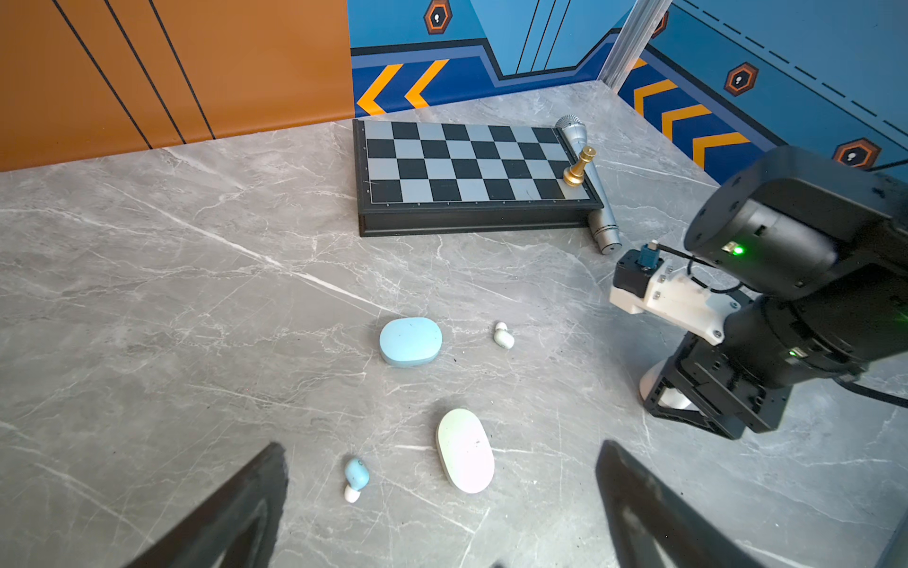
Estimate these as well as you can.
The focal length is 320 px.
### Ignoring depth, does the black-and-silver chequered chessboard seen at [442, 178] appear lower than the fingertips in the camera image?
No.

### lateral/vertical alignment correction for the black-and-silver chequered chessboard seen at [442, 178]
Translate 0.005 m to the right and 0.013 m up.

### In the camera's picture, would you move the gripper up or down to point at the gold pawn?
Up in the wrist-cam view.

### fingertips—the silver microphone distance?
0.402 m away.

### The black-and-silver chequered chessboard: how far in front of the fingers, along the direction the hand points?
Close to 0.347 m.

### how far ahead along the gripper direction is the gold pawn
About 0.372 m.

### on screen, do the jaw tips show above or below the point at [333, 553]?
The jaw tips appear above the point at [333, 553] in the picture.

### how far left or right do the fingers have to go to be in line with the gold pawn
It's 0.181 m to the right.

